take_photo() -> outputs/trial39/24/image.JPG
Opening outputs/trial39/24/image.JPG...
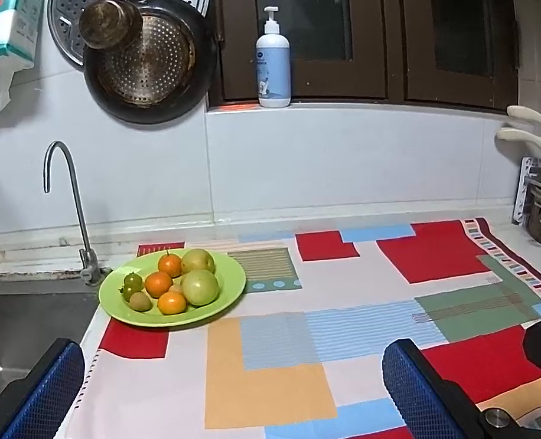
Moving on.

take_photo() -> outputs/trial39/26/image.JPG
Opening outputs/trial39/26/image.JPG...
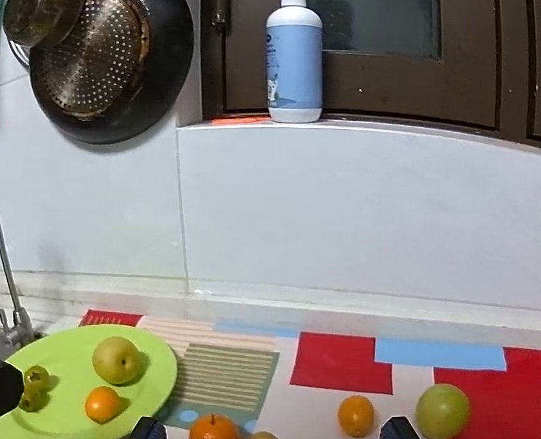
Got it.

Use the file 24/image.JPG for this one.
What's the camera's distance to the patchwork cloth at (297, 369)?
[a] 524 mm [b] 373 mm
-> [b]
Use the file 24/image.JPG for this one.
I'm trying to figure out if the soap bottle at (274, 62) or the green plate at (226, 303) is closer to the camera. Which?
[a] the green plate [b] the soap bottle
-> [a]
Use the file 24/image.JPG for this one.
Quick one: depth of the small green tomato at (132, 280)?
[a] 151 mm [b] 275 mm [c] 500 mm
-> [c]
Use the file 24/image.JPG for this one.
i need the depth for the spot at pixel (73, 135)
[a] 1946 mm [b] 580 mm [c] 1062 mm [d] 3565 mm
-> [b]
